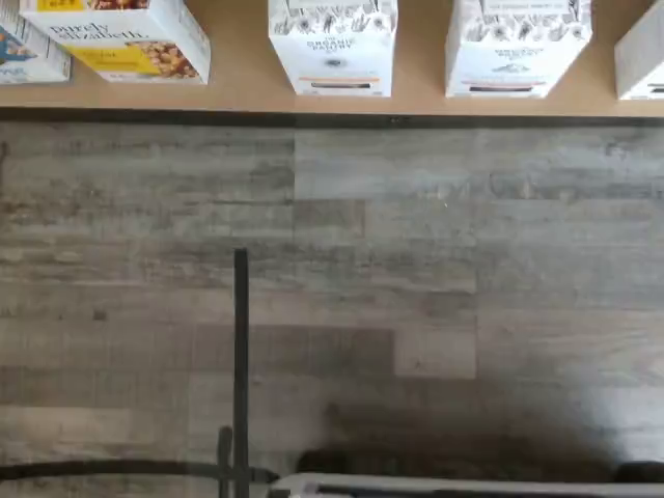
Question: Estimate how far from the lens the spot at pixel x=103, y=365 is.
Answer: About 861 millimeters.

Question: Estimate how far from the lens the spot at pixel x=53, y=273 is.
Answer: About 876 millimeters.

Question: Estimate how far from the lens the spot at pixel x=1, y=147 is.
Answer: About 893 millimeters.

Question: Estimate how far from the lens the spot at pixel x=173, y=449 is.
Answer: About 843 millimeters.

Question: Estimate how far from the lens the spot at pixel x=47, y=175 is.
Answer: About 885 millimeters.

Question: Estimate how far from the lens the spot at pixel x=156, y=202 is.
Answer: About 869 millimeters.

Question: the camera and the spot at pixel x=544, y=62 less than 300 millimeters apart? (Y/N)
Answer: N.

